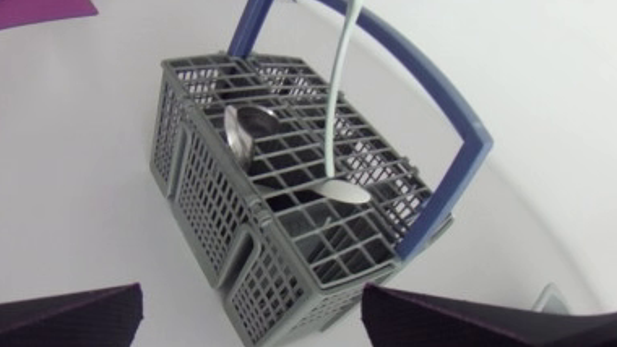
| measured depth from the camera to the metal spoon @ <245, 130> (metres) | 0.210 |
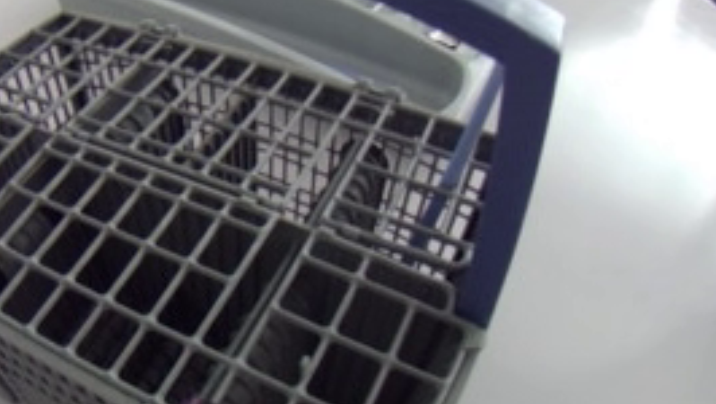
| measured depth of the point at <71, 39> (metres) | 0.242 |
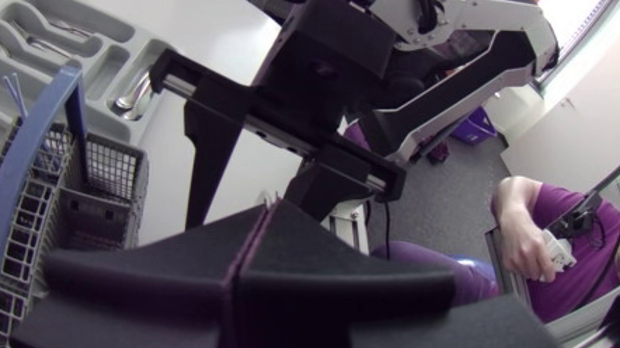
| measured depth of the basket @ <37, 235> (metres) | 0.179 |
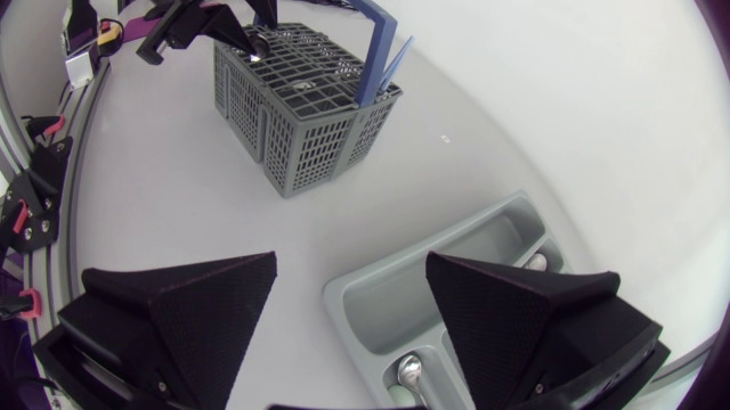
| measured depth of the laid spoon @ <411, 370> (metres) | 0.206 |
